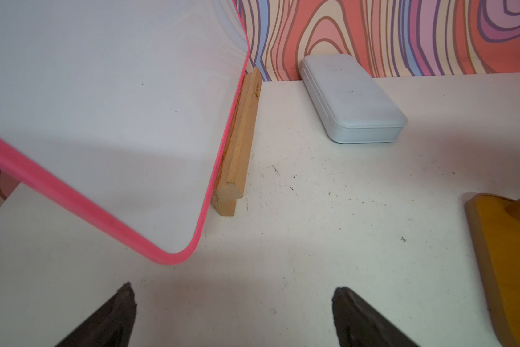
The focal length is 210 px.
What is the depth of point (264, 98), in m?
0.343
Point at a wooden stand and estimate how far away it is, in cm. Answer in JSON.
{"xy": [229, 188], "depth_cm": 16.0}
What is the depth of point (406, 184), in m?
0.221
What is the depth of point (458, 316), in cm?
14.7
